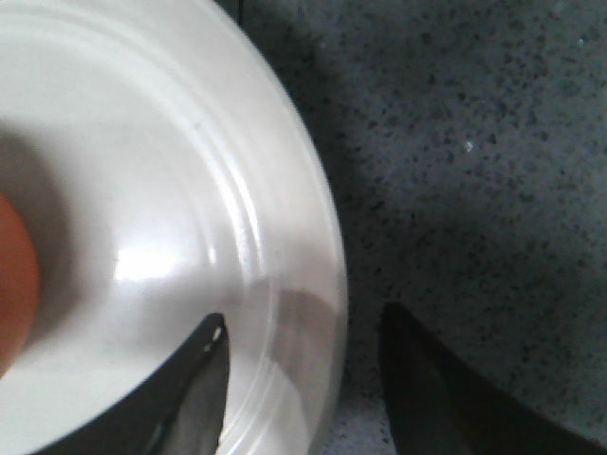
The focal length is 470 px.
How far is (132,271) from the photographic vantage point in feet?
0.465

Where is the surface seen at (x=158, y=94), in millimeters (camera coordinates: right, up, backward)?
(-40, 35, -134)

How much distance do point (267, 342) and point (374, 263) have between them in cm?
4.0

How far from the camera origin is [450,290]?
0.457ft

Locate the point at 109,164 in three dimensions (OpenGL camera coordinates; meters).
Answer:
(-0.057, 0.015, -0.139)

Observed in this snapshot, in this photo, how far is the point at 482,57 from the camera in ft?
0.435

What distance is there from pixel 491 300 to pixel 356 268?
41mm

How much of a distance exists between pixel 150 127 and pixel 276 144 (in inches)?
1.65

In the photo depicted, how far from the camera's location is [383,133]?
13.6cm

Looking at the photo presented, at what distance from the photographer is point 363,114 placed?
0.445 feet

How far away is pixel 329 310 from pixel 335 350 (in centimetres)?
1.0

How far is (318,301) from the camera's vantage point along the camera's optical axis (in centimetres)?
12.3

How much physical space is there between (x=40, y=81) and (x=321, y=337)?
0.108 m

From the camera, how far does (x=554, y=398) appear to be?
0.141 meters

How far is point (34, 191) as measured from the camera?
0.464 feet

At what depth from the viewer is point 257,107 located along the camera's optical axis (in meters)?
0.117

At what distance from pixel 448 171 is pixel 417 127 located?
15 millimetres

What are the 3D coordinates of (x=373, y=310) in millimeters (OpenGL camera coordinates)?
(22, -28, -142)
